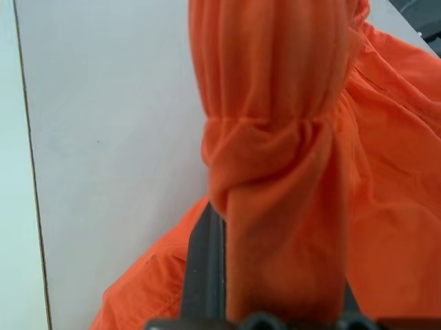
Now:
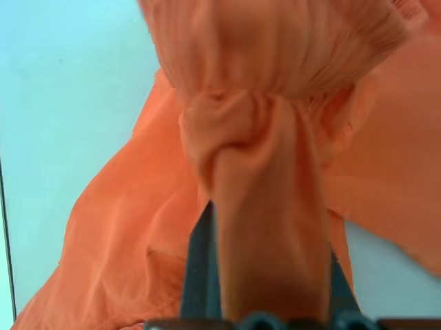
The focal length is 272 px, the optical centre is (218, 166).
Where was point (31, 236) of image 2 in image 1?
[73, 316]
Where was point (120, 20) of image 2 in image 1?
[158, 102]
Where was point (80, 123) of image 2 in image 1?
[122, 200]
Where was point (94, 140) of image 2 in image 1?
[137, 218]
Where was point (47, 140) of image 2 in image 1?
[88, 216]
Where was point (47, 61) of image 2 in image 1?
[86, 137]
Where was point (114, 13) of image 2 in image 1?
[151, 94]
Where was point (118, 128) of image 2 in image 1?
[161, 208]
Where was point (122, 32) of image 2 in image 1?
[161, 113]
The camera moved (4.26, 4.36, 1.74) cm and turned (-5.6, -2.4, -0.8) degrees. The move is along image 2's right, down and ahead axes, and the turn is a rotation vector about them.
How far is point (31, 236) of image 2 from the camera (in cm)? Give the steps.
Match in image 1: (73, 316)
Lens distortion: small
Without the rotation = (73, 316) rotated by (5.6, 2.4, 0.8) degrees = (92, 279)
Disparity in x = 92 - 31 = 61 px
Pixels from centre = 92 - 218 = -126 px
Depth = (focal length · move right - pixels from centre · move ahead) / disparity = (272 · 4.26 - (-126) · 1.74) / 61 = (1158.72 - (-219.24)) / 61 = 1377.96 / 61 = 22.6 cm
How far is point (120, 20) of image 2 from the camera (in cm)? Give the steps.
Match in image 1: (158, 102)
Lens distortion: small
Without the rotation = (158, 102) rotated by (5.6, 2.4, 0.8) degrees = (169, 73)
Disparity in y = 73 - 20 = 53 px
Pixels from centre = 73 - 166 = -93 px
Depth = (focal length · move down - pixels from centre · move ahead) / disparity = (272 · 4.36 - (-93) · 1.74) / 53 = (1185.92 - (-161.82)) / 53 = 1347.74 / 53 = 25.4 cm
